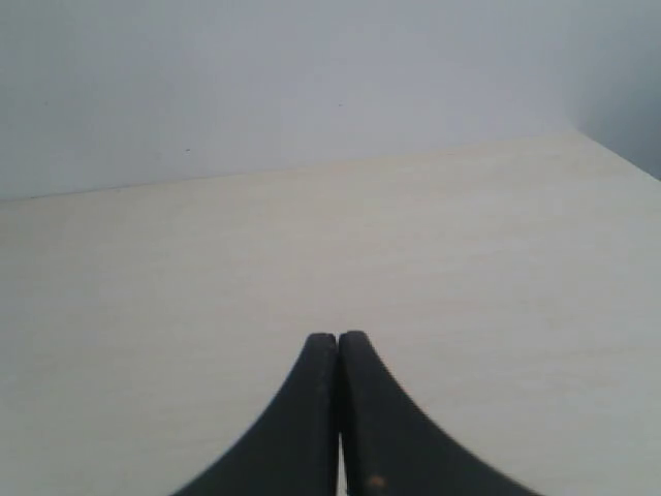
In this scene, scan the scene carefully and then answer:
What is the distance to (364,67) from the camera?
0.68m

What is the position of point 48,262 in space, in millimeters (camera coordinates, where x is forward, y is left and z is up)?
(557, 304, -39)

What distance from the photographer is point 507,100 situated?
72.3 centimetres

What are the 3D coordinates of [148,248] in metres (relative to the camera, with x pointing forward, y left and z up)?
(0.567, 0.200, -0.023)

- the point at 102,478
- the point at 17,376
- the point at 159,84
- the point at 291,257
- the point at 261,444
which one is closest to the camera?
the point at 261,444

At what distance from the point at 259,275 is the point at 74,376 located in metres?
0.18

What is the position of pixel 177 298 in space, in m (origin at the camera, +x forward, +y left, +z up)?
(0.479, 0.142, -0.066)

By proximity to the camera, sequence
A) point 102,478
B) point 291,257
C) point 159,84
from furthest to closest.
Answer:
point 159,84
point 291,257
point 102,478

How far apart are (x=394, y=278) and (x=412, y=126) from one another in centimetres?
32.4

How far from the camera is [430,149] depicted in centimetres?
75.0

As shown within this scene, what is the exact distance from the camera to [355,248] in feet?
1.73

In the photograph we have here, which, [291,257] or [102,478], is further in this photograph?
[291,257]

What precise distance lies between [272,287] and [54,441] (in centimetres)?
20.7

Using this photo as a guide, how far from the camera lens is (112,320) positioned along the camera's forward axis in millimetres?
457

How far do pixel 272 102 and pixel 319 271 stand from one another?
0.30m

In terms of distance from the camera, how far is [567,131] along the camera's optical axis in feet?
2.48

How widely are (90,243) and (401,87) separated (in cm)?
44.2

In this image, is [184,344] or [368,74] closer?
[184,344]

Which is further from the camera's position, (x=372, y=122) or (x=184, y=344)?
(x=372, y=122)

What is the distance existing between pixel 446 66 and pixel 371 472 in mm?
689

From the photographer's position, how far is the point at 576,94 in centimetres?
72.9

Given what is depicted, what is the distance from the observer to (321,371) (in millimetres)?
96

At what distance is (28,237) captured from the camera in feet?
2.01
